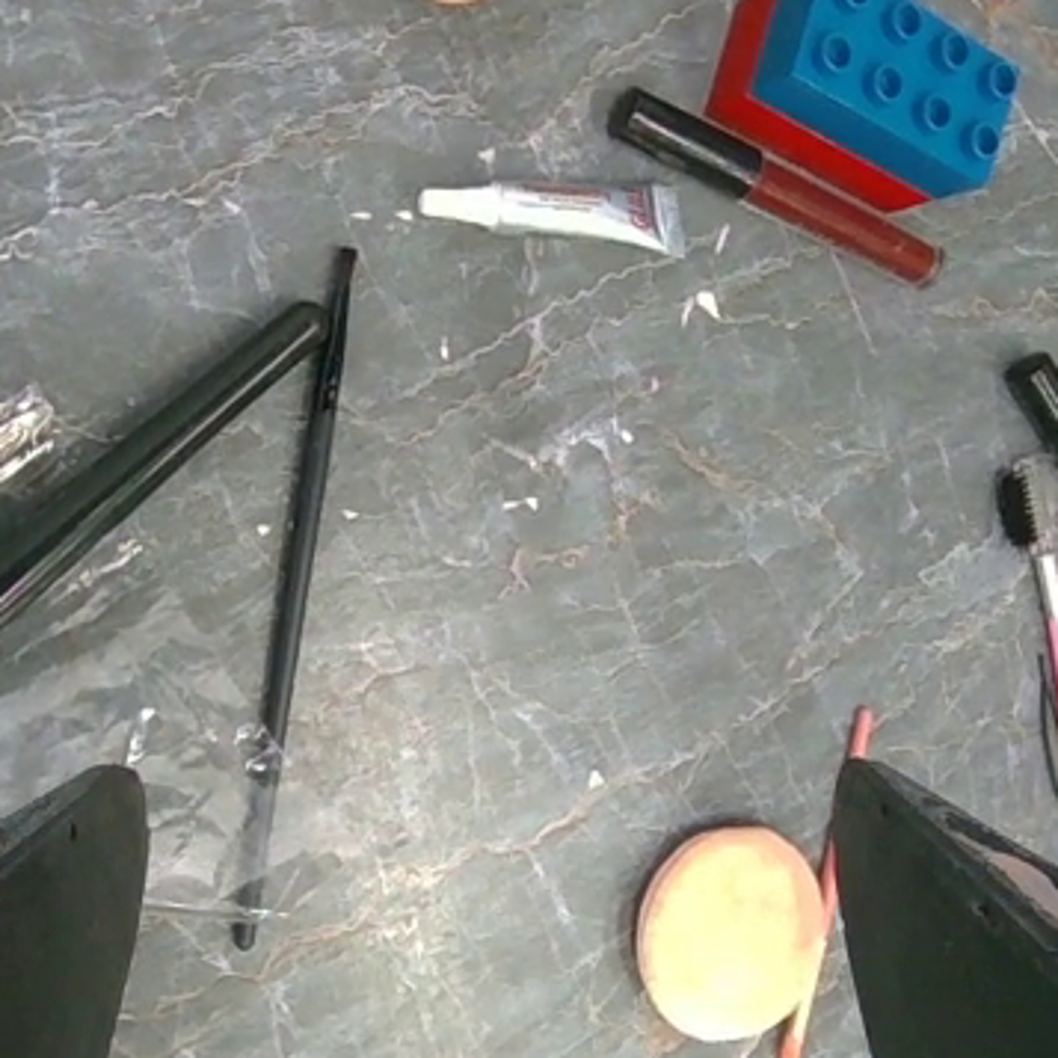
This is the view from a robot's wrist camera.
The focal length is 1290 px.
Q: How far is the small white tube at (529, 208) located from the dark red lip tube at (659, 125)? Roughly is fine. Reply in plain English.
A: Between the small white tube at (529, 208) and the dark red lip tube at (659, 125), the distance is 4 cm.
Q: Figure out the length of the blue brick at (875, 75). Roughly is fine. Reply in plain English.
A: The true length of the blue brick at (875, 75), not its pixel size, is 7 cm.
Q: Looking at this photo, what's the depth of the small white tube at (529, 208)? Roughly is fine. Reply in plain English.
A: The distance from the camera to the small white tube at (529, 208) comes out to 30 cm.
